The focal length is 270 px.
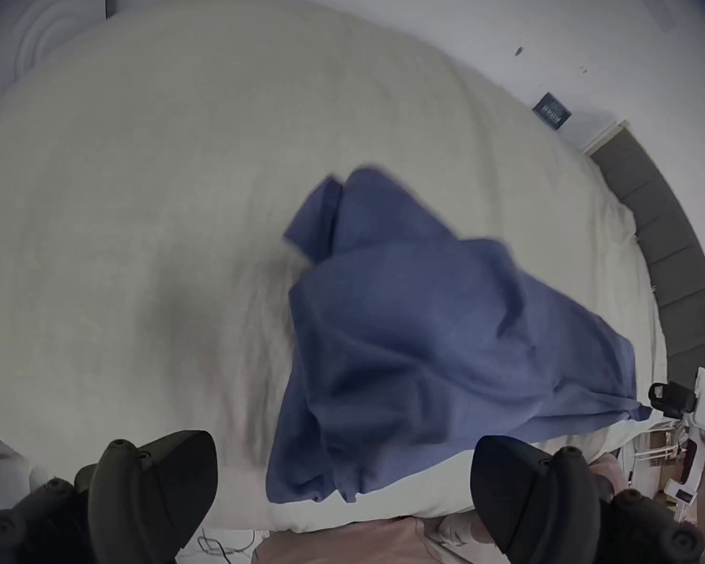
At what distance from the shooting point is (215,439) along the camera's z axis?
12.8cm

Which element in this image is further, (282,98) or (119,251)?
(282,98)

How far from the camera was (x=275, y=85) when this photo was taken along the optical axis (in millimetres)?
264

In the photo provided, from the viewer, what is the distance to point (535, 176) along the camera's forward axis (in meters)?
0.406

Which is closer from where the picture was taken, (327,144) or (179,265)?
(179,265)

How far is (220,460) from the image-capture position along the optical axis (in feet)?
0.406

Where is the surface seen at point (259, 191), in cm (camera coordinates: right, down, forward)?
(-7.2, -7.3, 19.9)

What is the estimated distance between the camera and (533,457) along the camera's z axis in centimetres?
5.7

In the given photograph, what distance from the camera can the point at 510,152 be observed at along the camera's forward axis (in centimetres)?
40.4

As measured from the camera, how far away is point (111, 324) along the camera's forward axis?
128 mm

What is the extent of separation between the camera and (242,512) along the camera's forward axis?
0.399 ft

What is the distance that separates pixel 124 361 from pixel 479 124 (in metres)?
0.574

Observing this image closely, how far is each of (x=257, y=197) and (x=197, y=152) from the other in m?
0.079

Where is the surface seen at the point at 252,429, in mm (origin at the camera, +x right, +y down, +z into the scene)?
(-60, 87, 138)

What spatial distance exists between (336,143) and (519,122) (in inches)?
24.27

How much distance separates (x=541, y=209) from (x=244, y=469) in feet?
1.626

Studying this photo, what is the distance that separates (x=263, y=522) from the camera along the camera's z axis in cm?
12.4

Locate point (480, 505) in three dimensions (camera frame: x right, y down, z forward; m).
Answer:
(0.046, 0.076, 0.064)

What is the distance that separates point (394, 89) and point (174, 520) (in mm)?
485

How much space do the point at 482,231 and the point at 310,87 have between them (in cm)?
26.8

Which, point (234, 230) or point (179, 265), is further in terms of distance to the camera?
point (234, 230)

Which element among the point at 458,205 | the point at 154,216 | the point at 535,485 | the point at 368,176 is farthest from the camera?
the point at 458,205

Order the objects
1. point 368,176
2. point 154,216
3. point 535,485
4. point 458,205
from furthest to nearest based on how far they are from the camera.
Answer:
point 458,205 > point 368,176 > point 154,216 > point 535,485
